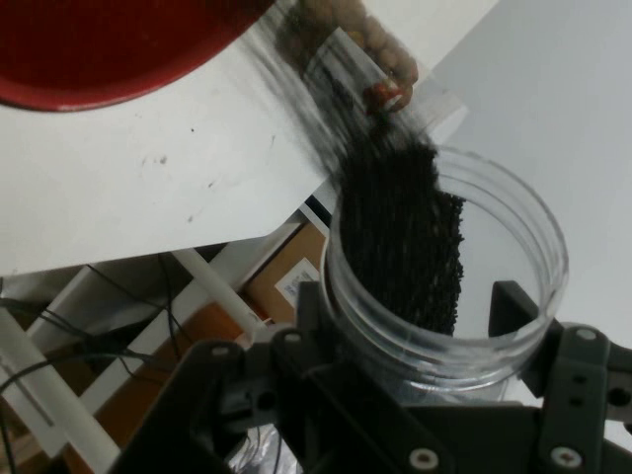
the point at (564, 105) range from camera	1.029 m
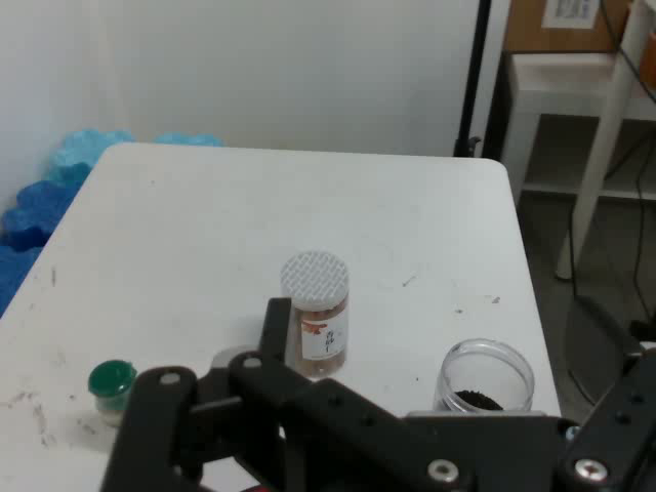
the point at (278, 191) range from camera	0.853 m
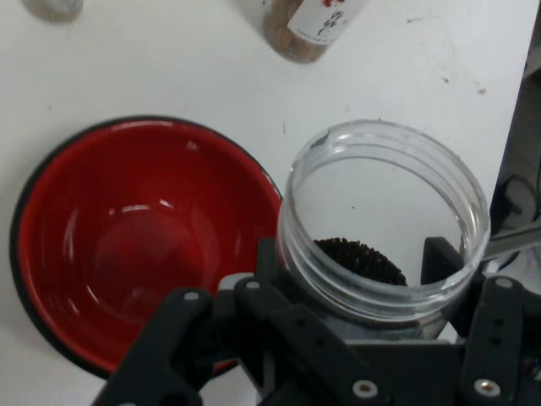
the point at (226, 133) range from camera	0.391 m
